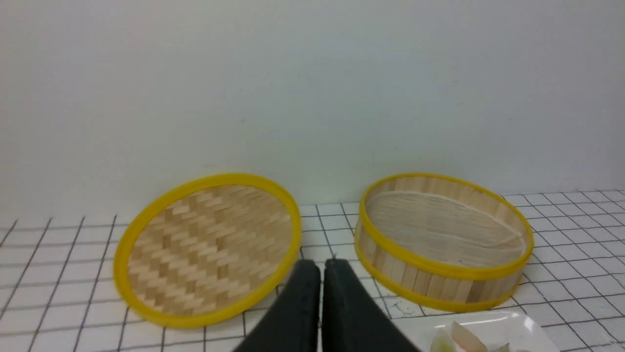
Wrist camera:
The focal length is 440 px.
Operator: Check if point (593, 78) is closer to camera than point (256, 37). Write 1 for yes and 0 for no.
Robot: 0
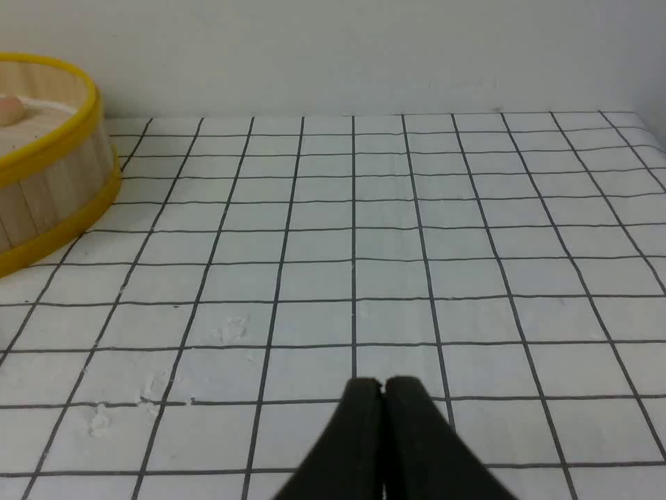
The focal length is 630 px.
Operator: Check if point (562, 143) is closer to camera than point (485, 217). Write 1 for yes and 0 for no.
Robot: 0
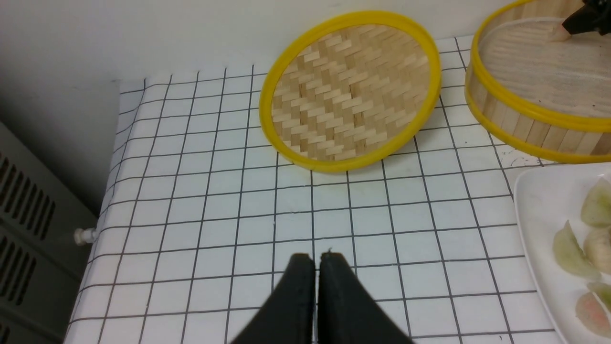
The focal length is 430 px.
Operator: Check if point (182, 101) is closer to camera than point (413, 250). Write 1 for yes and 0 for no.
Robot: 0
